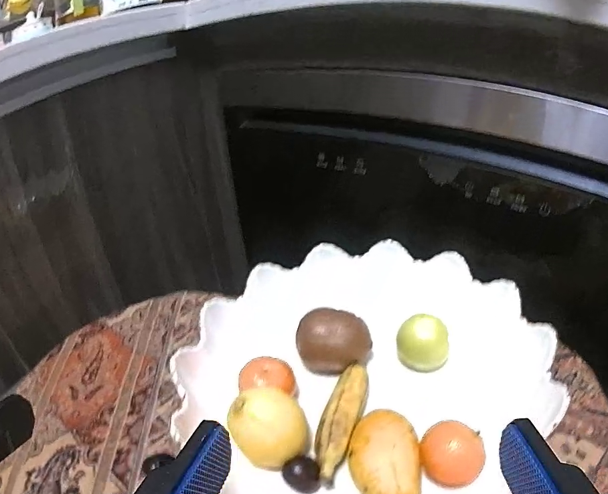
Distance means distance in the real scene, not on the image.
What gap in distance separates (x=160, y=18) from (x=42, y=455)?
0.522m

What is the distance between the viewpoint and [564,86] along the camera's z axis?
0.983 feet

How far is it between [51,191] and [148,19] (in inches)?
9.77

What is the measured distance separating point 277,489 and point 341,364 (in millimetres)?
115

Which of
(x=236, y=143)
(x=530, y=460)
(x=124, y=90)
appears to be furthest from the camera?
(x=236, y=143)

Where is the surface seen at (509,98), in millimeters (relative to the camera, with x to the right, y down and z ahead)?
(185, -147, 338)

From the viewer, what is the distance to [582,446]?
242 mm

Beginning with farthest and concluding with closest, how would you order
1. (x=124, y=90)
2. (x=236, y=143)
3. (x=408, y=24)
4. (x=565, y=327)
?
(x=236, y=143) > (x=124, y=90) > (x=565, y=327) > (x=408, y=24)

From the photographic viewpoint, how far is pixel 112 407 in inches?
13.40

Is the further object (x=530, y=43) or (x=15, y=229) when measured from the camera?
(x=15, y=229)

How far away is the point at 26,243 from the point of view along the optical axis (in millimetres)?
431

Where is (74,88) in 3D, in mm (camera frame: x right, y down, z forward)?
(-288, -206, 431)

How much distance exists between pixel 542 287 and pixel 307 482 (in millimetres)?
329

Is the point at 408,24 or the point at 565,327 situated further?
the point at 565,327

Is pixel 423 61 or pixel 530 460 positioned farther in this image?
pixel 423 61

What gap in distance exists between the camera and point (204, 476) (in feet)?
0.299

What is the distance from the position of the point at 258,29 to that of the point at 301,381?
42.3 cm

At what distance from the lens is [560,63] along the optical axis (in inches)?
11.48

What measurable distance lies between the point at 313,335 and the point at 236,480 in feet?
0.436

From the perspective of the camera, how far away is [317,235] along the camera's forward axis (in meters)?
0.583

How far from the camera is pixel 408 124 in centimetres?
42.5

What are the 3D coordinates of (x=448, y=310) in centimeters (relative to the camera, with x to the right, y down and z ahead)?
(12.9, 5.6, 35.0)

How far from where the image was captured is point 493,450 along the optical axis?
0.238 meters
